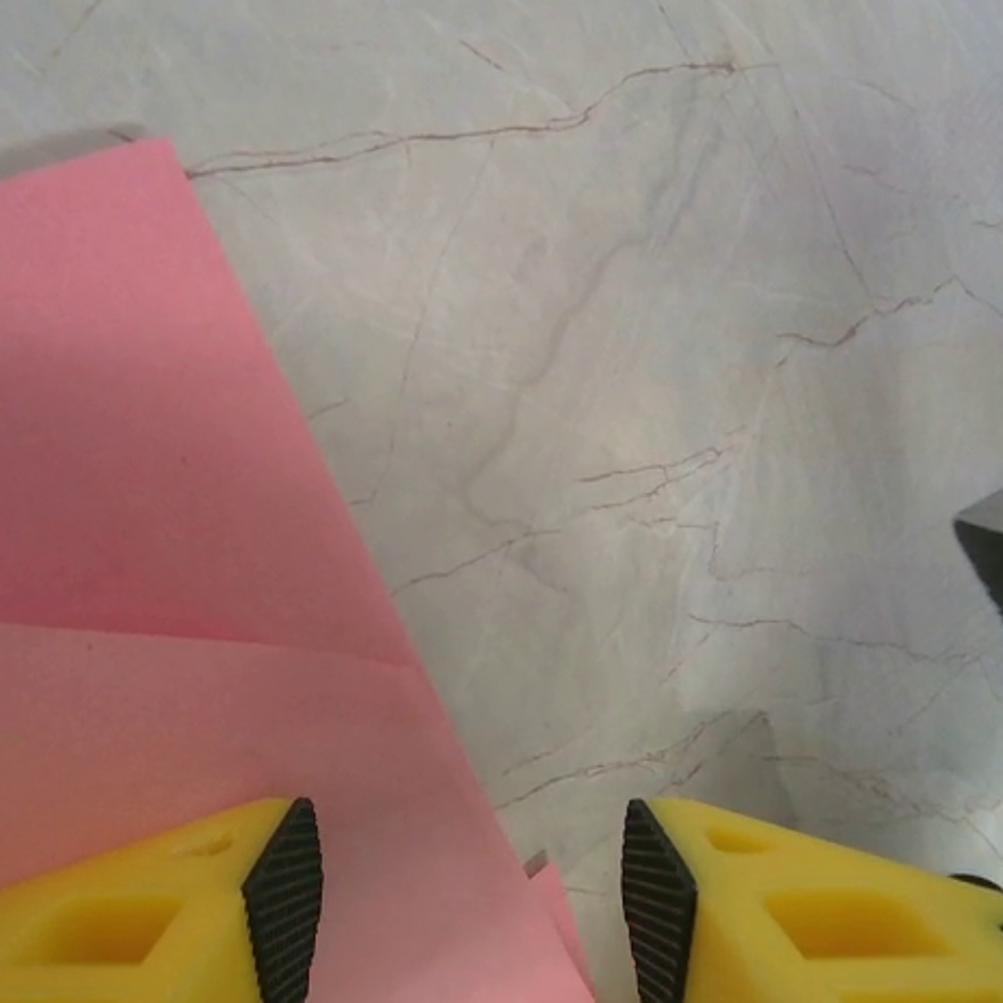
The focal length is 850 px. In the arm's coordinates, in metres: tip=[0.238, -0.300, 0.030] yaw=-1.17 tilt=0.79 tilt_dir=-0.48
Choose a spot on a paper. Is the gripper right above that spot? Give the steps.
Paper: at (91, 617)
Where the gripper would land: (410, 816)
Gap right in the picture ≈ -0.036 m
Gap up in the picture ≈ 0.026 m
Picture right, in the arm's axes = (cos(yaw), sin(yaw)) = (cos(-1.17), sin(-1.17)) = (0.390, -0.921)
Picture up, in the arm's axes = (-sin(yaw), cos(yaw)) = (0.921, 0.390)
Move = gap right · picture right + gap up · picture up = -0.036 · (0.390, -0.921) + 0.026 · (0.921, 0.390) = (0.010, 0.043) m
Target = tip + move = (0.238, -0.300) + (0.010, 0.043) = (0.248, -0.257) m
Length of the move = √(0.010² + 0.043²) = 0.044 m
Lined up (within 0.02 m)? 0.044 ≥ 0.02, so no
